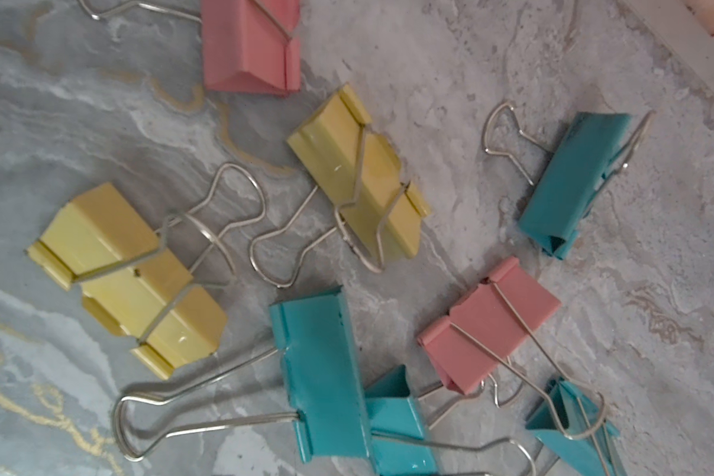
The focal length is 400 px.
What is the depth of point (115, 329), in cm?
11.7
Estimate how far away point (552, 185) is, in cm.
15.8
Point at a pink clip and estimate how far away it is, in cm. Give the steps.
Pixel: (481, 313)
Edges: (437, 372), (533, 278)
Apparent span = sqrt((533 - 437)^2 + (372 - 278)^2) = 134 px
Physical span: about 5.2 cm
Distance = focal length * physical span / apparent span = 400 * 5.2 / 134 = 15.5 cm
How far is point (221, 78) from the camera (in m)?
0.11
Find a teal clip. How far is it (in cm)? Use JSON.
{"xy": [394, 417], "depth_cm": 14.3}
